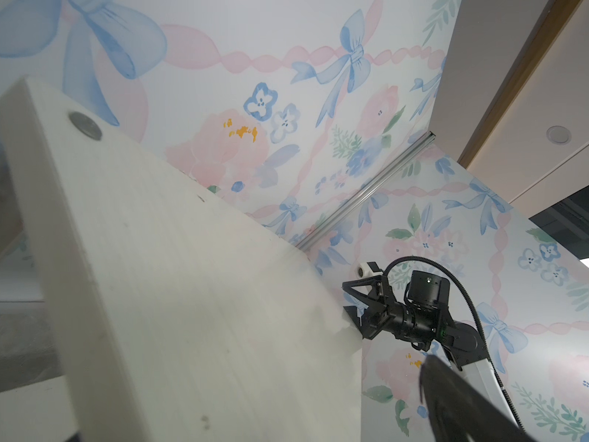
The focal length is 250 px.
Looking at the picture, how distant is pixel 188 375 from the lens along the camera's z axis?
0.088m

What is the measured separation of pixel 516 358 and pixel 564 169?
67.77 inches

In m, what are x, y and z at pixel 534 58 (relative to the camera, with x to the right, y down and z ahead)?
(1.369, -0.868, 1.394)

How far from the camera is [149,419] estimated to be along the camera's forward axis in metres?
0.071

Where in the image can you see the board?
(183, 306)

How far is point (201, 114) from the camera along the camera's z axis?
363 millimetres

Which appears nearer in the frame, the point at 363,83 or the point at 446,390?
the point at 446,390

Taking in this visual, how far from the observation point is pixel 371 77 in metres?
0.529

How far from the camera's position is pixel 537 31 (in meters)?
1.317

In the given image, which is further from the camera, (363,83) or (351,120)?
(351,120)

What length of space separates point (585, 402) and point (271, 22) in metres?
1.074

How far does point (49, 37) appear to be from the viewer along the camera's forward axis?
8.95 inches

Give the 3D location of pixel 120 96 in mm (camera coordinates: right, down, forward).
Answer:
(-197, -131, 289)

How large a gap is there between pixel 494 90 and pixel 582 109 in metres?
0.472

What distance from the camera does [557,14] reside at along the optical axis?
1.220m

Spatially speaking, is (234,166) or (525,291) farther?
(525,291)

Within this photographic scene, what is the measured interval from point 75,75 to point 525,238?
41.54 inches

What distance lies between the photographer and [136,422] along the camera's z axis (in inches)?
2.70
